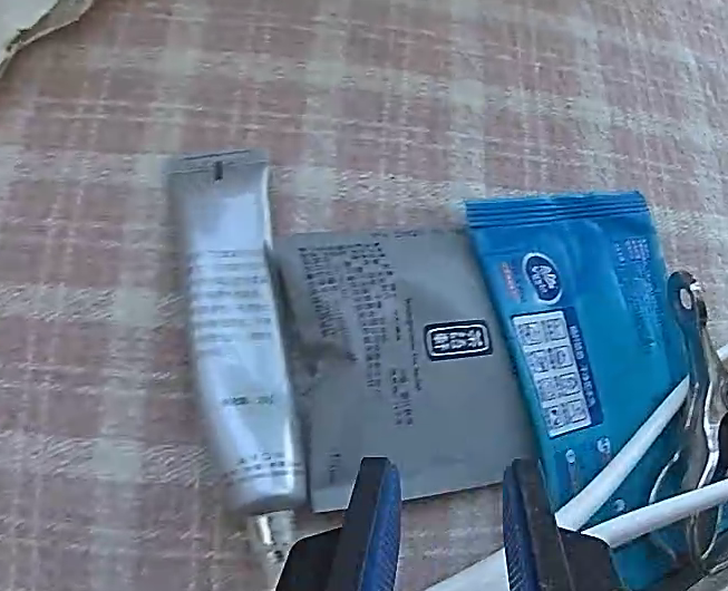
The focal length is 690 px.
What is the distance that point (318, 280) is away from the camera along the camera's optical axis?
173mm

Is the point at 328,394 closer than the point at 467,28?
Yes

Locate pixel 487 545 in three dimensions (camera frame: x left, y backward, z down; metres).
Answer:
(-0.031, -0.170, 0.066)

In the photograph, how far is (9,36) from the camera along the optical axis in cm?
17.0

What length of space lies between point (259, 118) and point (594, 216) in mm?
107

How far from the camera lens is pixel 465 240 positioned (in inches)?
7.46

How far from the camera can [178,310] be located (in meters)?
0.17

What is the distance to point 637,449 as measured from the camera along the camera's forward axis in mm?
171

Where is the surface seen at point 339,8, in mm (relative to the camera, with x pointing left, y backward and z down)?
(10, -215, -96)

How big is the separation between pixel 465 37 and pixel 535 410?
0.13 meters

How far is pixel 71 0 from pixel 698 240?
219mm

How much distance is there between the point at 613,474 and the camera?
0.17 metres

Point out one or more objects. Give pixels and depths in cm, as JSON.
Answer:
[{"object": "blue packet", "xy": [569, 313], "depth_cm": 19.1}, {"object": "silver clip", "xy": [714, 414], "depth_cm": 17.7}, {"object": "silver tube", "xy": [234, 325], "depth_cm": 16.6}, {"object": "grey packet", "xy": [390, 347], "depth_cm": 17.3}]

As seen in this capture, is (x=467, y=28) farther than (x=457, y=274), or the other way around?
(x=467, y=28)

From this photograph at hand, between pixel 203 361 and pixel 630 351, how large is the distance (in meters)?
0.12

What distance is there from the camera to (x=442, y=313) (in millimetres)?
178

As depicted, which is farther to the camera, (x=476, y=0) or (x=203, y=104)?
(x=476, y=0)

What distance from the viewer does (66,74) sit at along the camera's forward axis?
0.618 feet
